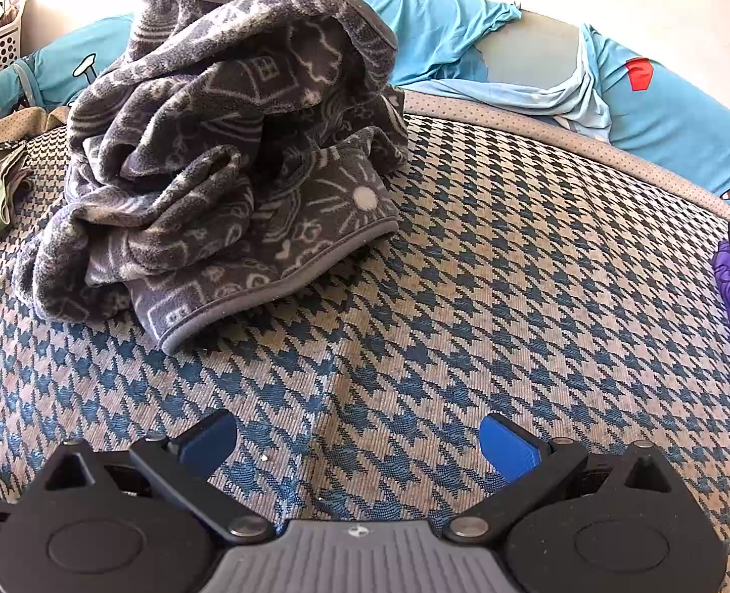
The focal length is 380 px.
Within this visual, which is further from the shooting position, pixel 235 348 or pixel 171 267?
pixel 235 348

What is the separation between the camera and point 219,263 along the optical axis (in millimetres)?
187

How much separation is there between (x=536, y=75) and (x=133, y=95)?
0.453 m

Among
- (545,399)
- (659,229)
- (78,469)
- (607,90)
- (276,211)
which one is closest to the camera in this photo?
(78,469)

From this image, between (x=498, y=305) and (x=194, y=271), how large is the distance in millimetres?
180

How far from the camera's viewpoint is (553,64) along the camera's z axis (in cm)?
37.5

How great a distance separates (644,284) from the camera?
9.97 inches

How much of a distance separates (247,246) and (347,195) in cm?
6.5

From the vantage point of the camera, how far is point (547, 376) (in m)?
0.195

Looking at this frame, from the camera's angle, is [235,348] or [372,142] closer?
[235,348]

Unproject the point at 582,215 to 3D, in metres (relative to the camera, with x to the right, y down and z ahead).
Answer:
(0.198, -0.078, 0.299)

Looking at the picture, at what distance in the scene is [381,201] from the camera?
228 mm

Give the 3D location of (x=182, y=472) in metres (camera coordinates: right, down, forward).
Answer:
(-0.040, 0.038, 0.069)

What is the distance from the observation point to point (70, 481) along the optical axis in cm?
6.1

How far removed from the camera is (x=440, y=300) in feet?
0.765

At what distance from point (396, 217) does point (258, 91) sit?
114 millimetres

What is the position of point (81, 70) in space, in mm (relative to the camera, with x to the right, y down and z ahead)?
(-499, -422, 437)

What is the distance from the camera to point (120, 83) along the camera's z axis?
5.82 inches

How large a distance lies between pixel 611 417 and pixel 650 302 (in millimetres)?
129

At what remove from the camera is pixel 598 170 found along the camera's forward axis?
0.373m

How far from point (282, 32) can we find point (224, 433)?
0.621 feet

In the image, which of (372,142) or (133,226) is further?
(372,142)

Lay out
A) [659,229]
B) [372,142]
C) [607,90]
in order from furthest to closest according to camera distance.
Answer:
1. [607,90]
2. [659,229]
3. [372,142]
